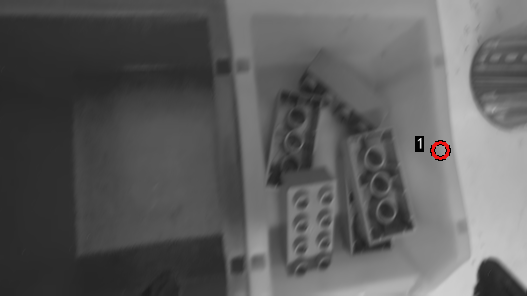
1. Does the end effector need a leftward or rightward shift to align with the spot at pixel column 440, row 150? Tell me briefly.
Right!
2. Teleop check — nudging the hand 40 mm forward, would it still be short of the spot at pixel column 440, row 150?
yes
